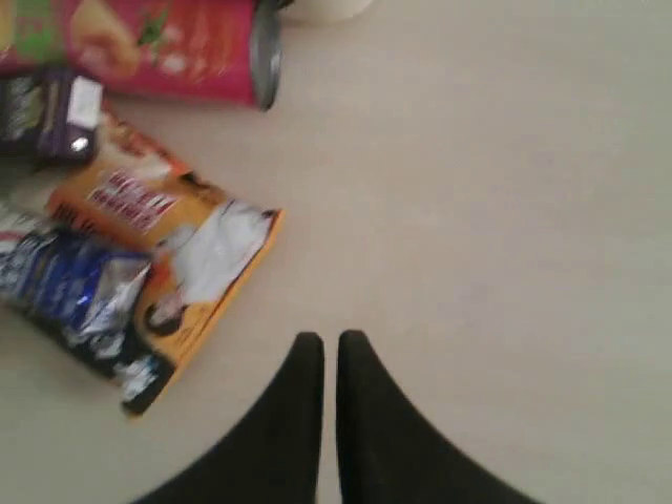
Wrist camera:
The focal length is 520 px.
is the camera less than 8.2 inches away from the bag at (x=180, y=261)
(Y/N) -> N
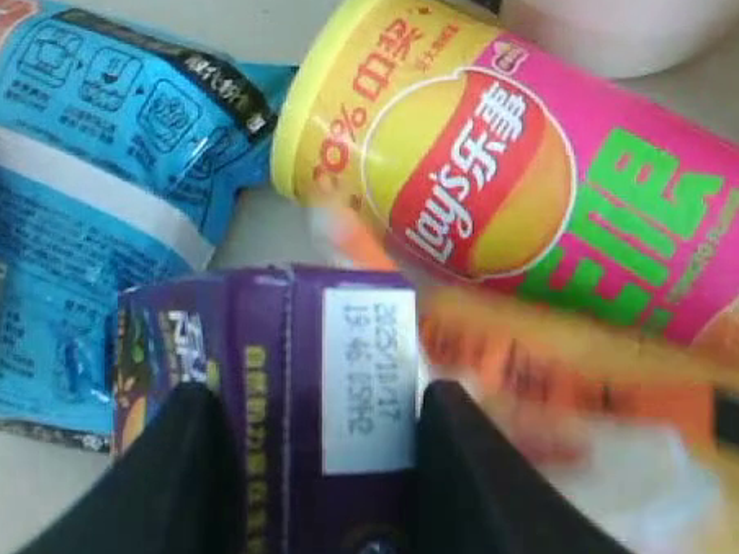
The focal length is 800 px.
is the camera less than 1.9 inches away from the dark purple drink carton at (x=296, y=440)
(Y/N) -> N
